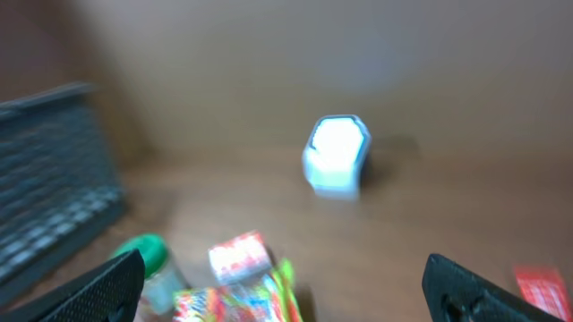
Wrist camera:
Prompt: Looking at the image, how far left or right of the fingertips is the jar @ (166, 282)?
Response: left 14.8 centimetres

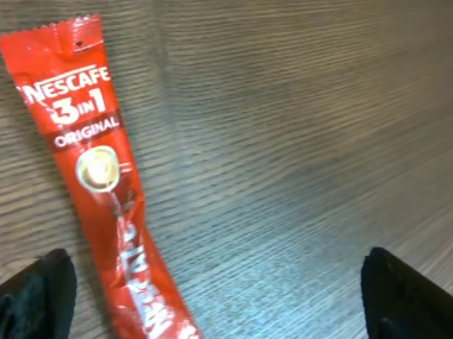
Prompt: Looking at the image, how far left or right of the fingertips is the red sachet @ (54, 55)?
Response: left 5.6 centimetres

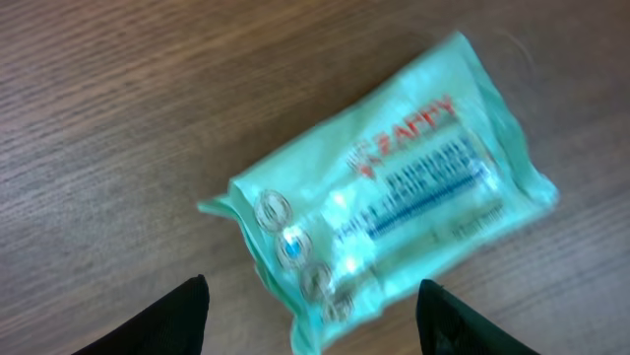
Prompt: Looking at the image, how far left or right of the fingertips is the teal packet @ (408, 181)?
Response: right 3.6 centimetres

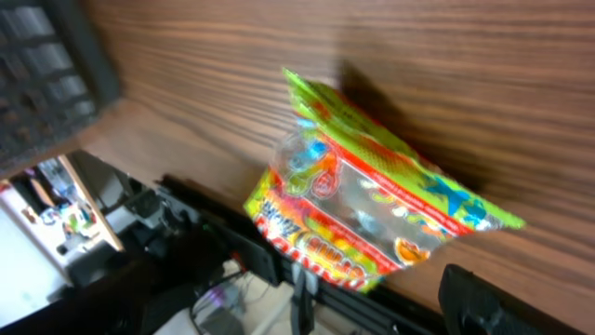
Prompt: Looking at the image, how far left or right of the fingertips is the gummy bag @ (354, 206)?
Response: right 4.0 centimetres

